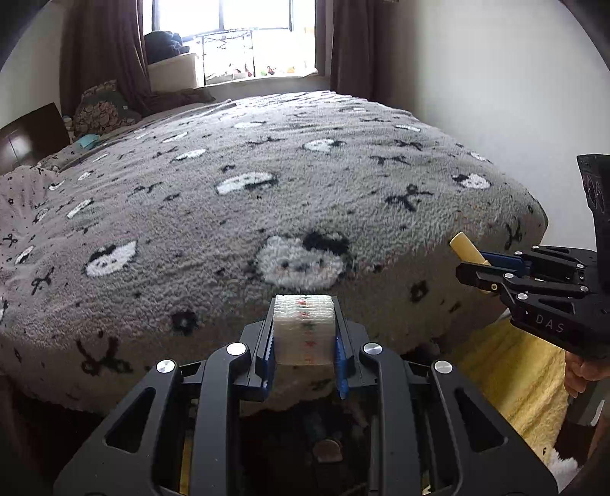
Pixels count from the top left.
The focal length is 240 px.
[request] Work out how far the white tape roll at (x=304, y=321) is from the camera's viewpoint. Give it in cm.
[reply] 8.9
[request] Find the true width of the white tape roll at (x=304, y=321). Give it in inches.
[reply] 1.0
